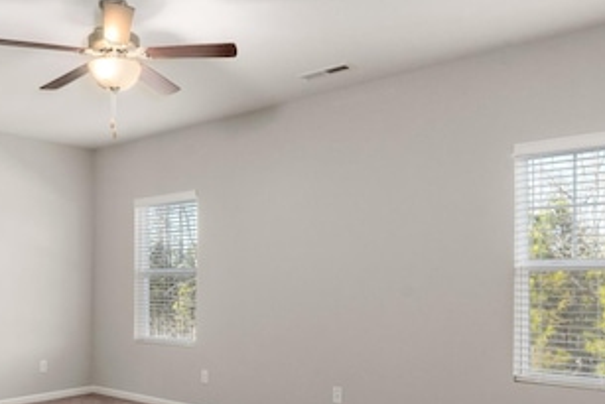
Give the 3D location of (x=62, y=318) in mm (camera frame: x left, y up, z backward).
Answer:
(2509, -1204, -5922)

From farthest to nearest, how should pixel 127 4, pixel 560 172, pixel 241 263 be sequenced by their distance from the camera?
1. pixel 241 263
2. pixel 560 172
3. pixel 127 4

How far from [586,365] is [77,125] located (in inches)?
173

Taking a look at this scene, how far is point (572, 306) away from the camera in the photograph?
12.7 ft

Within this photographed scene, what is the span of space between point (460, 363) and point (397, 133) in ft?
5.43

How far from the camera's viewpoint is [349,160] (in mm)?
4796

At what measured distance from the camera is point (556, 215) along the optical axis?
3.99 m

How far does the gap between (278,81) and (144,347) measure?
2936 millimetres

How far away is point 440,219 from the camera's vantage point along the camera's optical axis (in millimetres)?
4355

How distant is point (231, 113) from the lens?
17.7 ft

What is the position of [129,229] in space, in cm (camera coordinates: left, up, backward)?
(180, -28, -609)

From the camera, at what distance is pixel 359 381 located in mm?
4513

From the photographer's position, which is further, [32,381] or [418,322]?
[32,381]

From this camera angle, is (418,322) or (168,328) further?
(168,328)

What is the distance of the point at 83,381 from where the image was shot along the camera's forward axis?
6.08m

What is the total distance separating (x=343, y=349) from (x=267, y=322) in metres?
0.74

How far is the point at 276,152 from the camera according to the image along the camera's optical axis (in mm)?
5168

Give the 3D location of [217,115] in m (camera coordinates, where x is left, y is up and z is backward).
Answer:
(0.77, 0.75, -5.43)

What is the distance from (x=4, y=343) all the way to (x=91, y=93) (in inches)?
103

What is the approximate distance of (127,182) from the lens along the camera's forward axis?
6.17 meters

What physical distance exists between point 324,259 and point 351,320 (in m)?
0.52

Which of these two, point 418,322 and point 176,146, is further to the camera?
point 176,146

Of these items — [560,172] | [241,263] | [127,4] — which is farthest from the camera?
[241,263]
